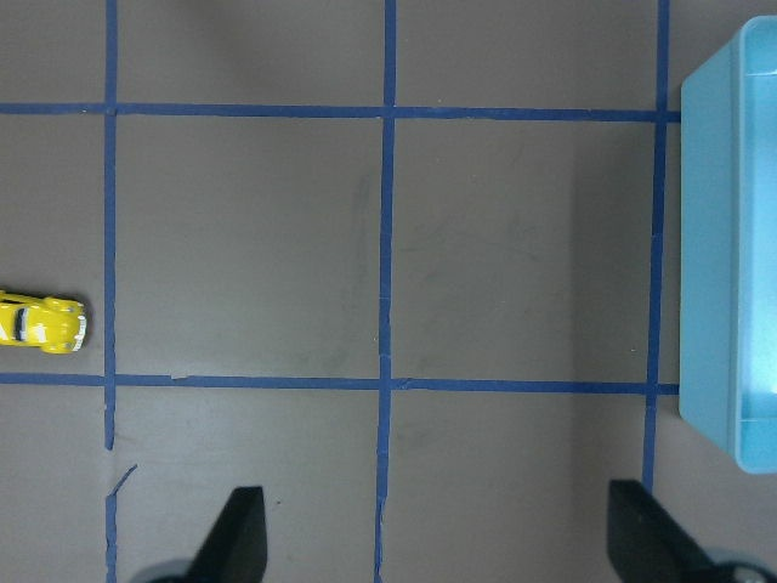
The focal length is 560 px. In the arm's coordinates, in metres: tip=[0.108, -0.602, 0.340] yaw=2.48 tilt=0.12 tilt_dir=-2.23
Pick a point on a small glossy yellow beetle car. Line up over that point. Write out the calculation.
Small glossy yellow beetle car: at (50, 324)
Where the gripper would land: (406, 361)
Error right in the picture ≈ -0.306 m
Error up in the picture ≈ 0.040 m
Picture right, in the arm's axes = (cos(yaw), sin(yaw)) = (cos(2.48), sin(2.48)) = (-0.789, 0.614)
Picture up, in the arm's axes = (-sin(yaw), cos(yaw)) = (-0.614, -0.789)
Move = error right × picture right + error up × picture up = -0.306 × (-0.789, 0.614) + 0.040 × (-0.614, -0.789) = (0.217, -0.219) m
Goal = tip + move = (0.108, -0.602) + (0.217, -0.219) = (0.325, -0.821) m
Length of the move = √(0.217² + (-0.219)²) = 0.308 m
Lined up before the move (within 0.02 m)? 0.308 ≥ 0.02, so no
